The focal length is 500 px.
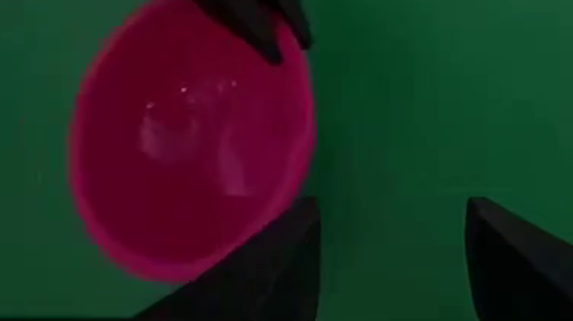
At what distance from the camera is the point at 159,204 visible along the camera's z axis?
213 mm

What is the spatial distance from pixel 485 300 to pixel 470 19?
0.216m

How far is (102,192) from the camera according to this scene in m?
0.207

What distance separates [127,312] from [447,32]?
0.711 ft

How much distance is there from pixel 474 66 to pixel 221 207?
0.497 feet

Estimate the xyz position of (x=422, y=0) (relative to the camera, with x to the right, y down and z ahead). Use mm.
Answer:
(79, -93, 277)

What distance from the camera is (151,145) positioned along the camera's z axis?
0.225 metres

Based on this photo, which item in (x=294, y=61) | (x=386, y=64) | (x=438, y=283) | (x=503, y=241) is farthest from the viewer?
(x=386, y=64)

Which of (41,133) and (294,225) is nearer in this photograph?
(294,225)

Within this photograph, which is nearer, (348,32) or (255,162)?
(255,162)

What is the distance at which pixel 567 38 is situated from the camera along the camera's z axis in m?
0.250

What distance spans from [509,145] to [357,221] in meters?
0.085

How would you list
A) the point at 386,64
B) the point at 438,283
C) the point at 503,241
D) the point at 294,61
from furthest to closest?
the point at 386,64
the point at 438,283
the point at 294,61
the point at 503,241

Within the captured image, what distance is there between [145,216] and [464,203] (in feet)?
0.467

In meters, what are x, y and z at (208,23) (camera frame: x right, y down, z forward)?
(-0.033, -0.058, 0.213)

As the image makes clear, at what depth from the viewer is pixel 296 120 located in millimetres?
182

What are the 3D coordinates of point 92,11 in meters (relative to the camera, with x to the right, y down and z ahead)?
(-0.120, -0.093, 0.318)

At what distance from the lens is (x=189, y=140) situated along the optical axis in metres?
0.227

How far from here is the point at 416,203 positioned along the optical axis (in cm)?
23.5

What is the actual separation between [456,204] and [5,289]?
0.222 metres

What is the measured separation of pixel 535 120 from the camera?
23.8 centimetres

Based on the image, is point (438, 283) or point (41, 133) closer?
point (438, 283)

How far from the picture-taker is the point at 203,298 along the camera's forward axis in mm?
66
